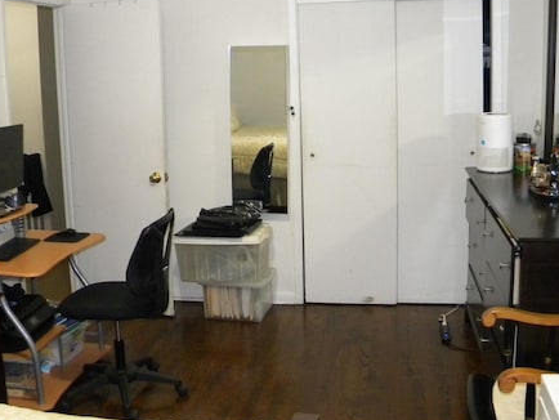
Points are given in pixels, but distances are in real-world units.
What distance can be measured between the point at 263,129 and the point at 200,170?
533 mm

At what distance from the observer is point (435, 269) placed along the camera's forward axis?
4.68m

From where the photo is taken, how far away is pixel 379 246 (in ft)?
15.4

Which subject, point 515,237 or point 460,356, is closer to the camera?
point 515,237

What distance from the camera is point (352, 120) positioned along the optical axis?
179 inches

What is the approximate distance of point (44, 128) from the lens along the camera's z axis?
5.11 m

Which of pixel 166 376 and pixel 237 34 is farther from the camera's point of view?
pixel 237 34

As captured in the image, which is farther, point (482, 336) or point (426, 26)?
point (426, 26)

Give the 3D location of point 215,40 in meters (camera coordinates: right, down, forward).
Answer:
(-0.42, -1.12, 4.60)

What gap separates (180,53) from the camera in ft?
15.3

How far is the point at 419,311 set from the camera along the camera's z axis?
15.2 feet

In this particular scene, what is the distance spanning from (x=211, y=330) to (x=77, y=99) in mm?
1772

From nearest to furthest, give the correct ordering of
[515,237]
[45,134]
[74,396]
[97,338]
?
[515,237], [74,396], [97,338], [45,134]

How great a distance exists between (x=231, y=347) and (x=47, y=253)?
4.02 feet

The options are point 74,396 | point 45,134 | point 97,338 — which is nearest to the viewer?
point 74,396

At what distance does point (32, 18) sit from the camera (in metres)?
5.22

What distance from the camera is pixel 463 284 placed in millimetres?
4674

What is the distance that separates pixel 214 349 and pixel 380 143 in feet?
5.51

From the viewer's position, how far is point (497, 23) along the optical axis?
14.2 feet

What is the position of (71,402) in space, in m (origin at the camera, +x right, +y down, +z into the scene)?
(-1.00, 0.93, 3.38)

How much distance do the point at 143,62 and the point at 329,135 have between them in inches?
50.9

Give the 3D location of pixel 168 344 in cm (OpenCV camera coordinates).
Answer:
(-66, 80, 417)

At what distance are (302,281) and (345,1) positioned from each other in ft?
6.11
